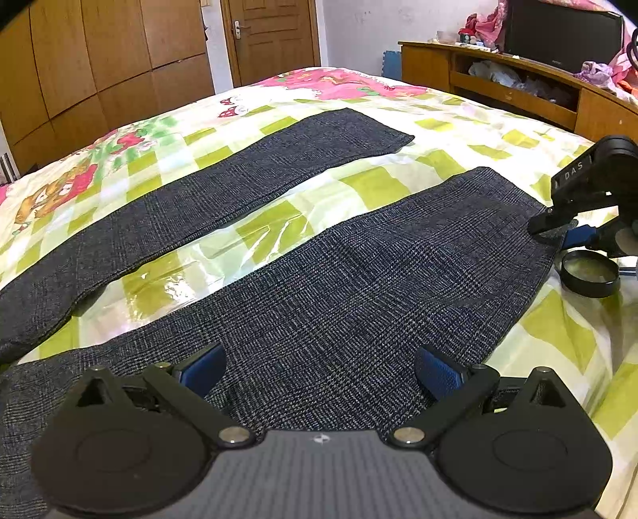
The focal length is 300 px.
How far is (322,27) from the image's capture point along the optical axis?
2.177 meters

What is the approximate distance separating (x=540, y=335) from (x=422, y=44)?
1.532 m

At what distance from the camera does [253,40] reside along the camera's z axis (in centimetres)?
201.6

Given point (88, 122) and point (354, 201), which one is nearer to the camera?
point (354, 201)

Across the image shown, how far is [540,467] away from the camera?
3.8 centimetres

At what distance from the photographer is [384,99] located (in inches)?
23.25

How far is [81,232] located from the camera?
27.7 cm

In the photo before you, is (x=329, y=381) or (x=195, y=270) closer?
(x=329, y=381)

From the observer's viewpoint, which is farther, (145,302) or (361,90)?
(361,90)

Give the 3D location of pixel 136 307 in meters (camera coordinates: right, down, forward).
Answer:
(-0.145, 0.026, 0.201)

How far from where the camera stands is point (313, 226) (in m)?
0.246

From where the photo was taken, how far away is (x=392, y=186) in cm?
28.4

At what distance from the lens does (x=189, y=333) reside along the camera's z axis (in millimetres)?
185

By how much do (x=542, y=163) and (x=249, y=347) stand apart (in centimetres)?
45.6

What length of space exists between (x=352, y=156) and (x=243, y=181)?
131mm

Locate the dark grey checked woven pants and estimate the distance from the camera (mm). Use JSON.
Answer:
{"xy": [339, 280], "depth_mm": 209}

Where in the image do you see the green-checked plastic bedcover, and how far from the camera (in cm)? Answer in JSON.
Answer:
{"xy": [558, 327], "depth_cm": 14.5}

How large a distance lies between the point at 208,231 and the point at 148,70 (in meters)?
2.112

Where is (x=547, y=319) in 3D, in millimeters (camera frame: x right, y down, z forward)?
(148, 29, 151)
